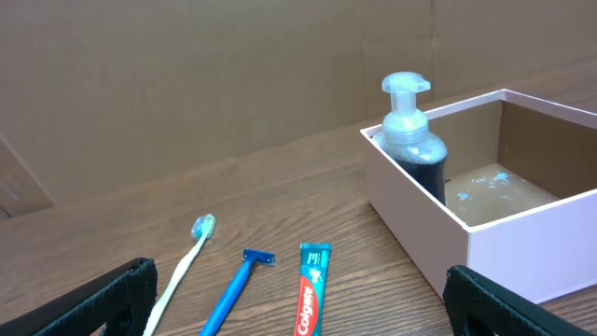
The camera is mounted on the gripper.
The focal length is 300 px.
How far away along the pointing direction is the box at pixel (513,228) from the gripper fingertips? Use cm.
The gripper's remaining advance to be level with the box at pixel (513,228) is 8.5 cm.
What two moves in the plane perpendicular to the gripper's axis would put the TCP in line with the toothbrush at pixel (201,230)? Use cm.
In the gripper's own frame, pointing the fingers straight at the toothbrush at pixel (201,230) calls for a shift of 13.3 cm left and 18.2 cm down.
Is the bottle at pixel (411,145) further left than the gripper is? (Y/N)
N
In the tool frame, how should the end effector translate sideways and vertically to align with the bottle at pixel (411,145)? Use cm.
The in-plane displacement from the gripper axis to the bottle at pixel (411,145) amounts to 10.4 cm right and 3.1 cm down.
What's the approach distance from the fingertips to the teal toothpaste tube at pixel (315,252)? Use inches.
In the gripper's forward direction, the gap from the tips to the teal toothpaste tube at pixel (315,252) measures 7.4 in.
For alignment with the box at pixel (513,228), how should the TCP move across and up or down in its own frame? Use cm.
The in-plane displacement from the gripper axis to the box at pixel (513,228) amounts to 13.7 cm right and 4.6 cm down.
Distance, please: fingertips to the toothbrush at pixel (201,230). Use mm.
Distance from the claw tips to the toothbrush at pixel (201,230) is estimated at 344 mm.
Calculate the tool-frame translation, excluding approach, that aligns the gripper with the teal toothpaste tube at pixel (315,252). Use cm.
The alignment correction needed for the teal toothpaste tube at pixel (315,252) in the tool frame is 1.8 cm right and 15.5 cm down.
